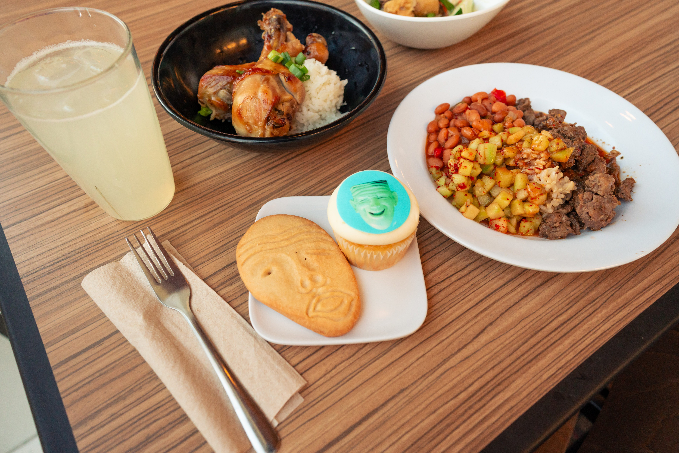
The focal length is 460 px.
> Could you tell me the width of the teal frosting disc at (373, 202)?
Somewhere near 2.3 inches.
> Can the hand, opened 2 inches, get around the cupcake at (373, 218)? Return a boolean.
false
> Estimate the actual length of the egghead-shaped cookie at (299, 273).
Roughly 4.4 inches.
